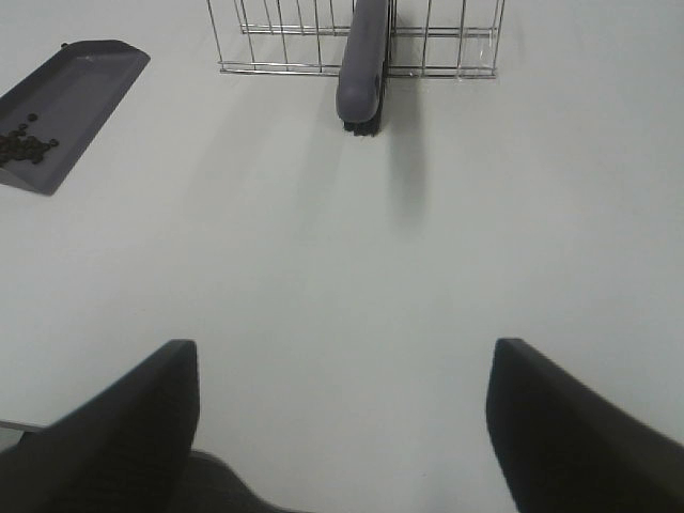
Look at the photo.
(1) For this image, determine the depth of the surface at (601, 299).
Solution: It's roughly 387 mm from the lens.
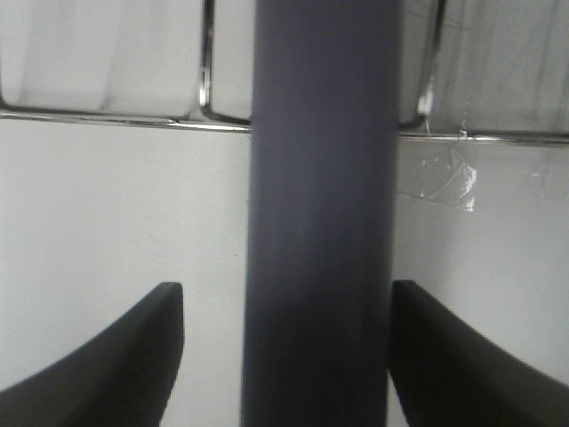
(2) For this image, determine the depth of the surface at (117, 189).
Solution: It's roughly 199 mm from the lens.
